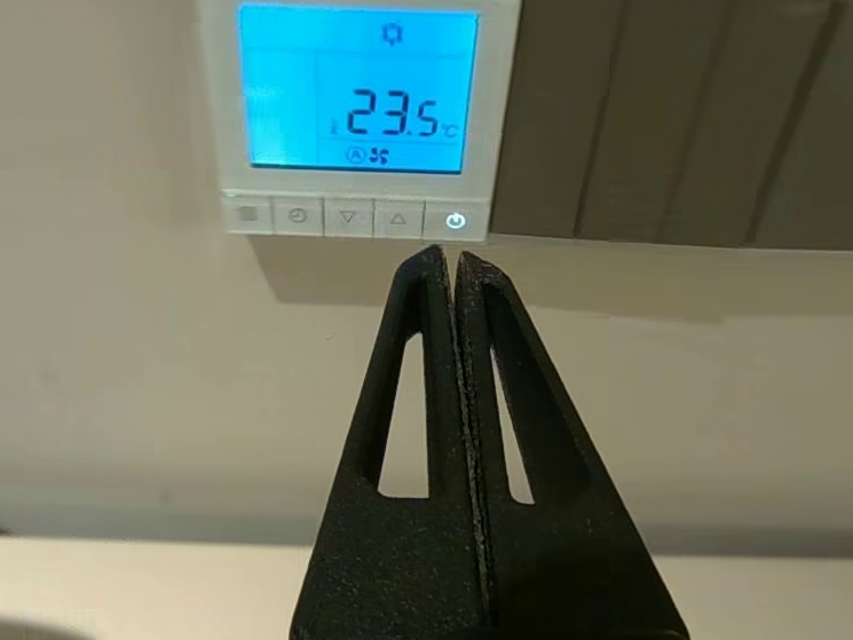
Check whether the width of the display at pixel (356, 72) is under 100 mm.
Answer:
Yep
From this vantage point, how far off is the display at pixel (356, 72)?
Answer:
211 mm
